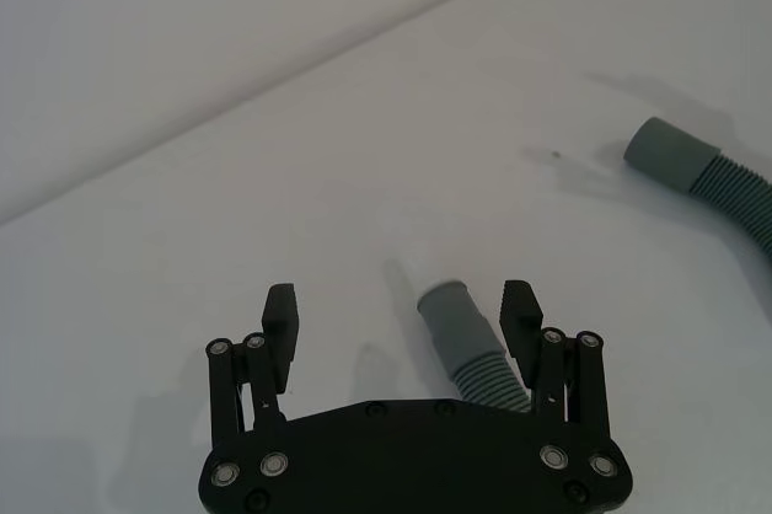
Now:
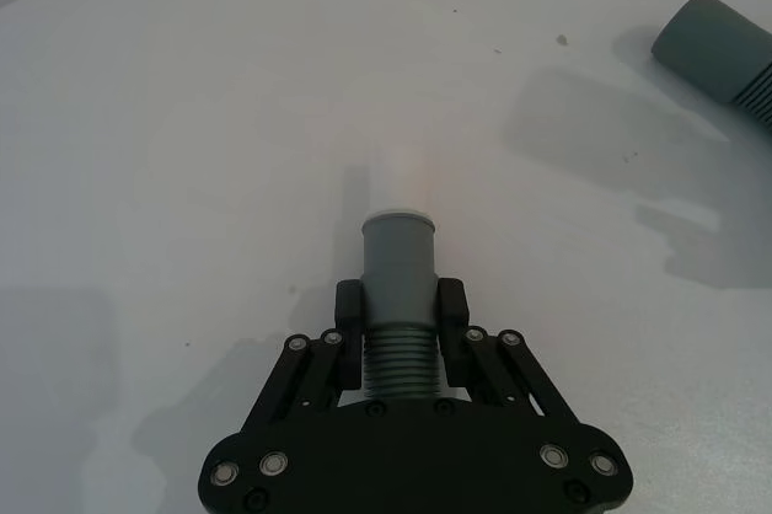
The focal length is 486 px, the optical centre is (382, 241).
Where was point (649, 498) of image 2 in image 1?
[659, 505]
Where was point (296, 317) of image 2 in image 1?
[369, 379]
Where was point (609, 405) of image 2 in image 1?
[618, 433]
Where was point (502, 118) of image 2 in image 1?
[513, 224]
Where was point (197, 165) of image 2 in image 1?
[289, 269]
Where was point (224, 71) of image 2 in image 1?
[304, 202]
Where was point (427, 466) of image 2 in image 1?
on the gripper
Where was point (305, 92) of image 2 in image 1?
[365, 213]
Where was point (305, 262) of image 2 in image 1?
[373, 337]
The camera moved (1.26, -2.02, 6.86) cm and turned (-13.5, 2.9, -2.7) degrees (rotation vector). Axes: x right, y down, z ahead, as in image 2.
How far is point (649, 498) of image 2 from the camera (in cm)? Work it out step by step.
Match in image 1: (659, 505)
Lens distortion: small
Without the rotation = (659, 505) rotated by (13.5, -2.9, 2.7) degrees = (595, 377)
Parallax in y = 377 - 498 = -121 px
Pixels from centre = 377 - 241 = 136 px
Depth = (focal length * move down - pixels from centre * move ahead) / parallax = (486 * (-2.02) - 136 * 6.86) / (-121) = (-981.72 - 932.96) / (-121) = -1914.68 / (-121) = 15.8 cm
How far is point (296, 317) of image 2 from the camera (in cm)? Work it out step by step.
Match in image 1: (369, 379)
Lens distortion: small
Without the rotation = (369, 379) rotated by (13.5, -2.9, 2.7) degrees = (342, 260)
Parallax in y = 260 - 317 = -57 px
Pixels from centre = 260 - 241 = 19 px
Depth = (focal length * move down - pixels from centre * move ahead) / parallax = (486 * (-2.02) - 19 * 6.86) / (-57) = (-981.72 - 130.34) / (-57) = -1112.06 / (-57) = 19.5 cm
